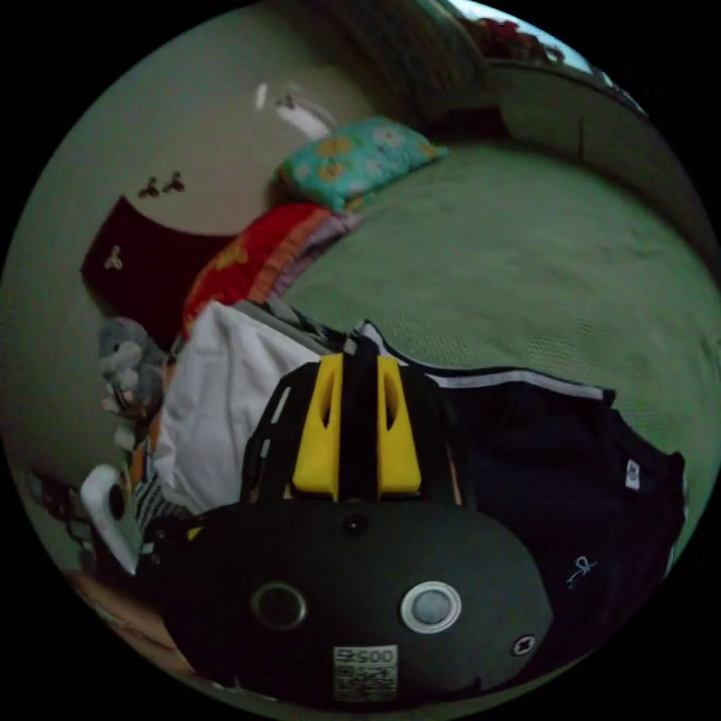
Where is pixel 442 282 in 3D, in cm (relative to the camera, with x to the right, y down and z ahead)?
(14.2, -14.7, 34.1)

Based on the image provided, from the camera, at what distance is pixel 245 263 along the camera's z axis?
49.3 cm

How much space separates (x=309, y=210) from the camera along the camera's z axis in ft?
1.706

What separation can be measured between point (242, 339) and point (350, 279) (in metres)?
0.284

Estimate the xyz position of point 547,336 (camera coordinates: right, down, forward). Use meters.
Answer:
(0.267, -0.043, 0.232)

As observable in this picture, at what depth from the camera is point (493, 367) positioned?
0.819 ft

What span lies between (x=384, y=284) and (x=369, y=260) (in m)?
0.094

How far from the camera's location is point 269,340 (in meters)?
0.247

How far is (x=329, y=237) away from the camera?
511 mm

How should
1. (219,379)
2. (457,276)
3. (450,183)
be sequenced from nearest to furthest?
(219,379) → (457,276) → (450,183)

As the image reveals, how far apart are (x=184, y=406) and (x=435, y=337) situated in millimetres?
419

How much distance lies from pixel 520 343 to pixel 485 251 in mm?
202

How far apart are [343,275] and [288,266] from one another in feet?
0.548

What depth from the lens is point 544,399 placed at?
0.203 meters

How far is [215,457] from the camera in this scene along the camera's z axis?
238mm

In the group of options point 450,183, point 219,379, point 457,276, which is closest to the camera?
point 219,379

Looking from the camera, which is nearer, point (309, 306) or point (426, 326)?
point (426, 326)

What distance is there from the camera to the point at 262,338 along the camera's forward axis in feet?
0.816

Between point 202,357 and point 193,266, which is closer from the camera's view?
point 202,357

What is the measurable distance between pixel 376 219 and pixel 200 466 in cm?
68.3

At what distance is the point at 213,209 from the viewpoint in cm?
54.3

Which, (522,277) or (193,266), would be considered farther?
(193,266)

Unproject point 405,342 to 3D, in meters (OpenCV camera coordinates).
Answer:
(0.068, -0.038, 0.325)
